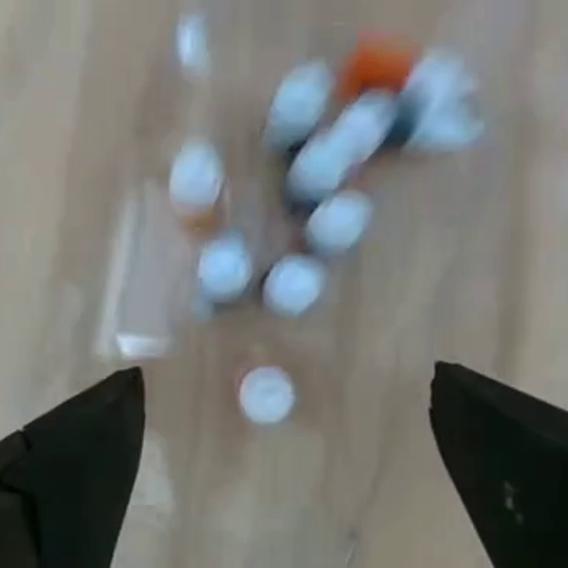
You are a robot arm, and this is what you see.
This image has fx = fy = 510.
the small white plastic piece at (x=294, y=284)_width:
22 millimeters.
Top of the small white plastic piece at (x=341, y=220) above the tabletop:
40 millimeters.
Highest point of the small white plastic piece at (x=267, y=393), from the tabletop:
35 millimeters.
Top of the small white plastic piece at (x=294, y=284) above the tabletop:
40 millimeters.
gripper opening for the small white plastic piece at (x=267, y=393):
18 millimeters.
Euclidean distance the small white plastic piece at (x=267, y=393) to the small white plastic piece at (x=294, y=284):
36 millimeters.
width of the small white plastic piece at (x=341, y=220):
17 millimeters.
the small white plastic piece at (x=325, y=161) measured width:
17 millimeters.
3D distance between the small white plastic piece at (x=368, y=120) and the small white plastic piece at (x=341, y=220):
34 millimeters.
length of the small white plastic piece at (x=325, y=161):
25 millimeters.
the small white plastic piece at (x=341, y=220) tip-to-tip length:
25 millimeters.
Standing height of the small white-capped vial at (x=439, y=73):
18 millimeters.
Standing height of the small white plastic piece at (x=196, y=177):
38 millimeters.
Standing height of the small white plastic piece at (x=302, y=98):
41 millimeters.
